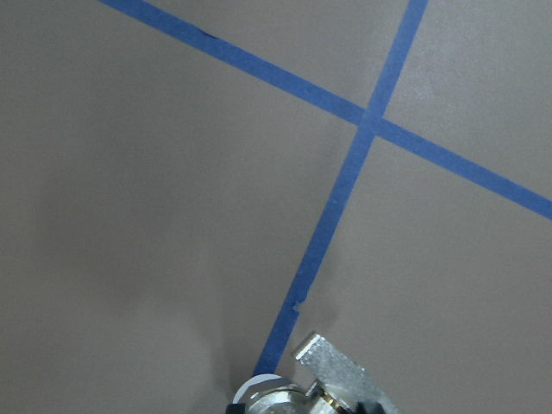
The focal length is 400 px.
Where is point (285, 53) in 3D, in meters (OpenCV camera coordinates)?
(0.005, -0.080, 0.205)

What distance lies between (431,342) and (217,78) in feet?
0.579

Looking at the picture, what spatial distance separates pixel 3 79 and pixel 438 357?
257 millimetres

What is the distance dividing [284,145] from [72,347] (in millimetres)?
141

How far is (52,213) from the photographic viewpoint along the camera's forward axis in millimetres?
189

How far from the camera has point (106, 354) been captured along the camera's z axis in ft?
0.627

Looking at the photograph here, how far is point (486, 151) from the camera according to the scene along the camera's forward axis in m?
0.218

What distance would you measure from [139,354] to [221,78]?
141mm

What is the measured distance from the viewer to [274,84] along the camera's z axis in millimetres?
204

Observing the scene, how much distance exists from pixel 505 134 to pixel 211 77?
6.37 inches

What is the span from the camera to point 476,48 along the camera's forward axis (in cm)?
21.9

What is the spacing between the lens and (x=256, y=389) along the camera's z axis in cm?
16.9

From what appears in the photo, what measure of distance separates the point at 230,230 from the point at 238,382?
7.5cm

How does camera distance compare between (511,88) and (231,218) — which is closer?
(231,218)

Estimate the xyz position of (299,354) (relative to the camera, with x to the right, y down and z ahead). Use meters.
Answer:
(0.009, 0.055, 0.151)

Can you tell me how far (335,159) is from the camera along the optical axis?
0.680ft

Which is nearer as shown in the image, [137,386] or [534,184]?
[137,386]

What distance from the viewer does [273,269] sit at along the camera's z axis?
20.2 centimetres

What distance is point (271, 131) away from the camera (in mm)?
203

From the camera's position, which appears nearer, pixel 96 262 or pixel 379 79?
pixel 96 262

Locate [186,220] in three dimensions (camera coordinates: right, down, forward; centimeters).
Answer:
(-4.4, 0.6, 19.7)
